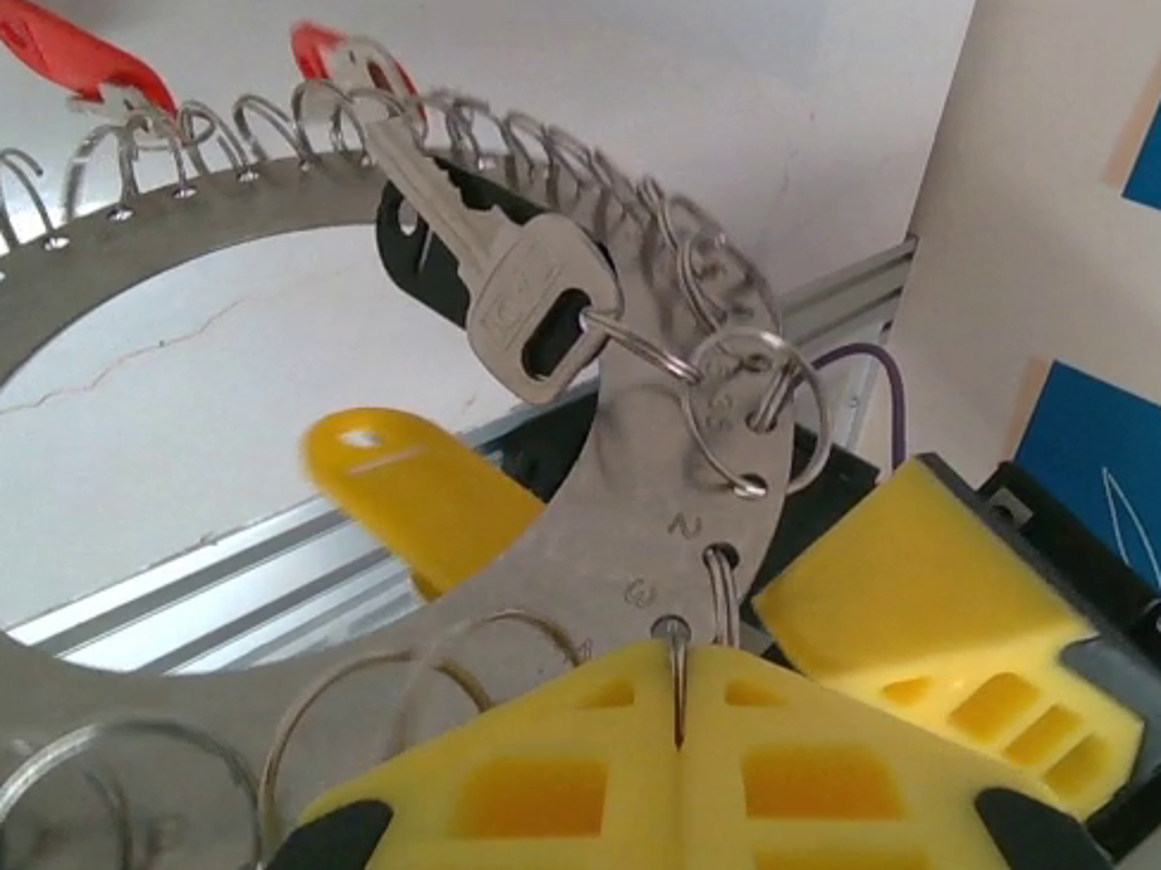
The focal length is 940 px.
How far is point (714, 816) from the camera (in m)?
0.062
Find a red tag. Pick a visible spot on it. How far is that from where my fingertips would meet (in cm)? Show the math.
Where the fingertips would meet: at (684, 693), depth ≈ 9.4 cm
Red tag: at (72, 58), depth ≈ 20.2 cm
Forward = object depth − fingertip depth = 20.2 − 9.4 = 10.8 cm
Right of the fingertips ≈ -13.2 cm
Down from the fingertips ≈ -9.7 cm
Straight-line distance = √(forward² + right² + down²) = √(10.8² + (-13.2)² + (-9.7)²) = 19.6 cm
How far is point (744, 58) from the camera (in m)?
0.432
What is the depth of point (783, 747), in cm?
7.1
